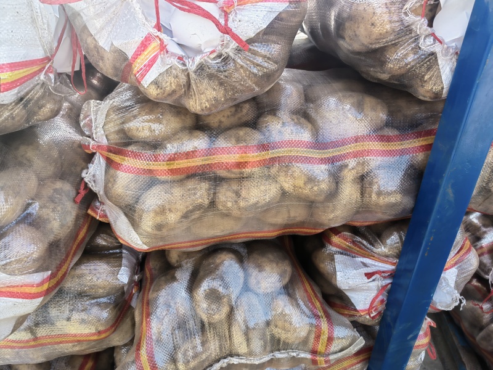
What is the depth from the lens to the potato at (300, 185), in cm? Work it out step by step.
Edge pixels: (276, 180), (336, 184)
Physical size across the view ≈ 9.6 cm
Size in pixels = sqrt((336 - 276)^2 + (184 - 180)^2) = 60 px
Focal length ≈ 380 px
Distance from the camera = focal length * physical size / size in pixels = 380 * 9.6 / 60 = 60.8 cm
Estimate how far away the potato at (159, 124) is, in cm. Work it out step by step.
Edge pixels: (123, 121), (196, 121)
Physical size across the view ≈ 11.7 cm
Size in pixels = 196 - 123 = 73 px
Distance from the camera = focal length * physical size / size in pixels = 380 * 11.7 / 73 = 60.9 cm
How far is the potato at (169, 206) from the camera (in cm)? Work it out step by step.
Edge pixels: (135, 225), (213, 186)
Physical size across the view ≈ 13.3 cm
Size in pixels = sqrt((213 - 135)^2 + (225 - 186)^2) = 87 px
Distance from the camera = focal length * physical size / size in pixels = 380 * 13.3 / 87 = 58.1 cm
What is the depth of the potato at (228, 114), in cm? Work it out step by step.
Edge pixels: (200, 124), (257, 105)
Physical size across the view ≈ 10.2 cm
Size in pixels = sqrt((257 - 200)^2 + (124 - 105)^2) = 60 px
Distance from the camera = focal length * physical size / size in pixels = 380 * 10.2 / 60 = 64.6 cm
